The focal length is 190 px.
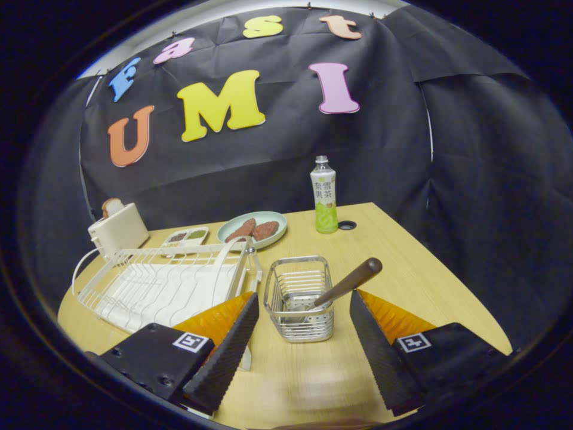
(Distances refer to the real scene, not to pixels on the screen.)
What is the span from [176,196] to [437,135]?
1182mm

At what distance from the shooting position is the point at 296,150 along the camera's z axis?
68.3 centimetres

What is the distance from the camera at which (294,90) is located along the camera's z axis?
590mm

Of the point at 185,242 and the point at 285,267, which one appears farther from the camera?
the point at 185,242

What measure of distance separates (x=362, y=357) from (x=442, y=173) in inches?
33.88

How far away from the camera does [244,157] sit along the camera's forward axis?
68.7cm

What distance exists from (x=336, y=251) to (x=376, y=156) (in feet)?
1.750

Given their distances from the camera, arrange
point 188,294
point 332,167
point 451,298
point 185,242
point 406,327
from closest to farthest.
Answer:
point 406,327 → point 451,298 → point 188,294 → point 185,242 → point 332,167

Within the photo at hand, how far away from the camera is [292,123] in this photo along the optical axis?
2.108 feet

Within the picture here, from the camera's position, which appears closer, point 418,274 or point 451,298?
point 451,298

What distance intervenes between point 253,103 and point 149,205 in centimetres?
68.1

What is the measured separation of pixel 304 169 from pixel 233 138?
0.310 metres

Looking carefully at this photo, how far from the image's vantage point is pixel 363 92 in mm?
582

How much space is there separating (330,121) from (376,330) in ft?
2.461

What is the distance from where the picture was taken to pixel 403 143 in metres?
0.661

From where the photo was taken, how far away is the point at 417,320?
0.076 metres

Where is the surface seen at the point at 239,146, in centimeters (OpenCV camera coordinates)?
(-18.2, -29.5, 67.2)

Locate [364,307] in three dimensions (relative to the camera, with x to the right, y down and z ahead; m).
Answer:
(0.050, 0.071, 0.106)

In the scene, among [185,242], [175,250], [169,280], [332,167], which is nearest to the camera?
[169,280]

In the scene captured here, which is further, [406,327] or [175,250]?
[175,250]

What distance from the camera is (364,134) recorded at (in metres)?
0.657

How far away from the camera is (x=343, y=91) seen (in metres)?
0.580

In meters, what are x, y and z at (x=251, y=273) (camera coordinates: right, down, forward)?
(-0.071, 0.132, 0.361)
